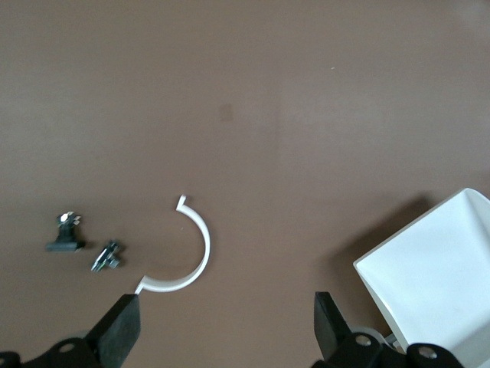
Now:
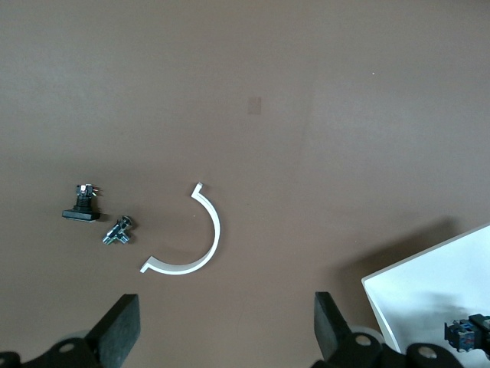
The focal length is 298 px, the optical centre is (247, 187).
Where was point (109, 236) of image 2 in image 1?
[97, 263]
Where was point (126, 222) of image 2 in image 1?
[114, 246]
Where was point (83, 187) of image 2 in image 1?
[64, 217]
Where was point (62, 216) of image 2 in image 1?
[45, 251]
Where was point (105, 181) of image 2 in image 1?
[86, 208]
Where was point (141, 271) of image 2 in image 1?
[135, 293]
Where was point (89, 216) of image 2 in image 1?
[74, 246]
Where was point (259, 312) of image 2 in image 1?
[261, 314]
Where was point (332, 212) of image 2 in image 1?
[315, 204]
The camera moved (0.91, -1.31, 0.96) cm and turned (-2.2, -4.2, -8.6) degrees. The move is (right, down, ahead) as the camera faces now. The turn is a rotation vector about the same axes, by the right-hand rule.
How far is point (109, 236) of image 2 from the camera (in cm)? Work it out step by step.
Same point in image 1: (97, 263)
Lens distortion: small
With the camera's turn undone = (97, 263) rotated by (2.2, 4.2, 8.6) degrees = (116, 228)
Parallax in y = 228 - 236 = -8 px, too small to triangulate
Estimated depth ≈ 53.0 cm
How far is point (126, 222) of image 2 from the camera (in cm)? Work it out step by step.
Same point in image 1: (114, 246)
Lens distortion: small
With the camera's turn undone = (114, 246) rotated by (2.2, 4.2, 8.6) degrees = (134, 214)
Parallax in x = 134 - 126 = 8 px, too small to triangulate
Estimated depth ≈ 53.2 cm
